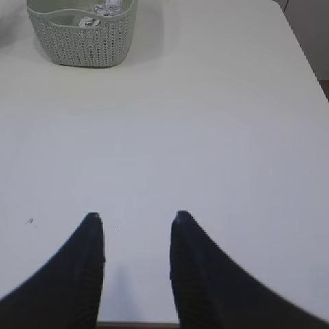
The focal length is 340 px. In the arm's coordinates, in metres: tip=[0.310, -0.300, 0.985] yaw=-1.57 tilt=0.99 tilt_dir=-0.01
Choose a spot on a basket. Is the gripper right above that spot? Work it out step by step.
Basket: pixel (83, 38)
Spot straight below the gripper: (127, 310)
Gap right in the image ≈ -0.061 m
Gap up in the image ≈ 0.344 m
Image right, in the arm's axes = (cos(yaw), sin(yaw)) = (cos(-1.57), sin(-1.57)) = (0.001, -1.000)
Image up, in the arm's axes = (-sin(yaw), cos(yaw)) = (1.000, 0.001)
Move = gap right × image right + gap up × image up = -0.061 × (0.001, -1.000) + 0.344 × (1.000, 0.001) = (0.344, 0.061) m
New position = tip + move = (0.310, -0.300) + (0.344, 0.061) = (0.654, -0.239) m
Length of the move = √(0.344² + 0.061²) = 0.349 m
Lined up (within 0.02 m)? 0.349 ≥ 0.02, so no
